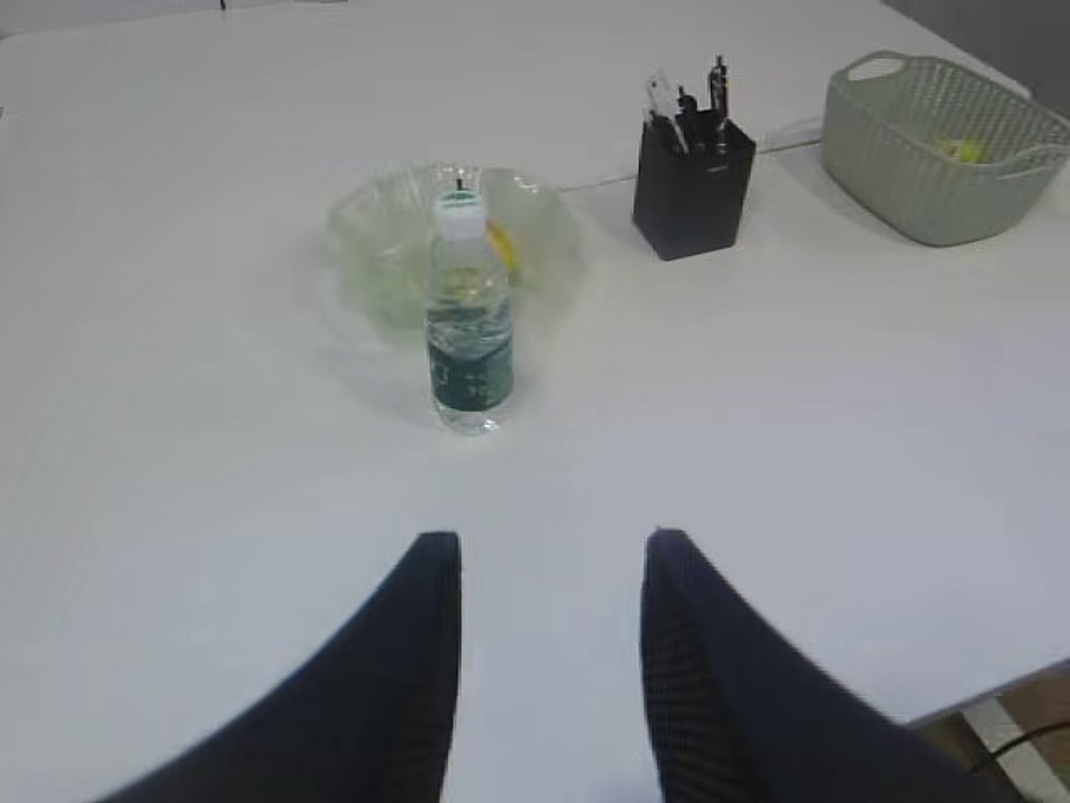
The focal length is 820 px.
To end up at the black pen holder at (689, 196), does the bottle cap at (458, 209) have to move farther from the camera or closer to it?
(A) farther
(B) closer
A
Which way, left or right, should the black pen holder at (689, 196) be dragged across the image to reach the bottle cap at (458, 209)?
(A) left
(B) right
A
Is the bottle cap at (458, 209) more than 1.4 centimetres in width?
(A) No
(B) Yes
B
